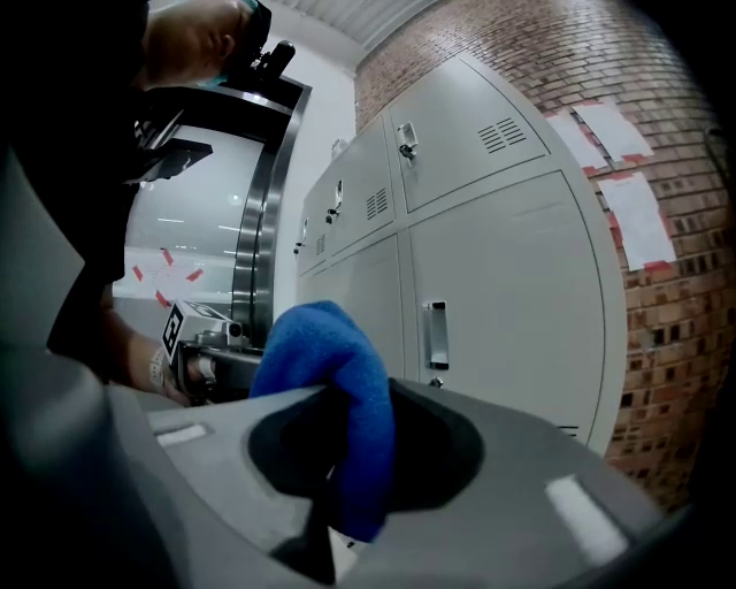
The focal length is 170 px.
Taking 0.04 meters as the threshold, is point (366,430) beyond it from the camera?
yes
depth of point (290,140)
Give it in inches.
32.7 inches
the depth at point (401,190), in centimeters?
33.2 centimeters
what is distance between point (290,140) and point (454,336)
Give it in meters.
1.343 meters
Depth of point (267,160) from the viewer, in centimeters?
83.6 centimeters
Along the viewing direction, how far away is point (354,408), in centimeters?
7.7 centimeters
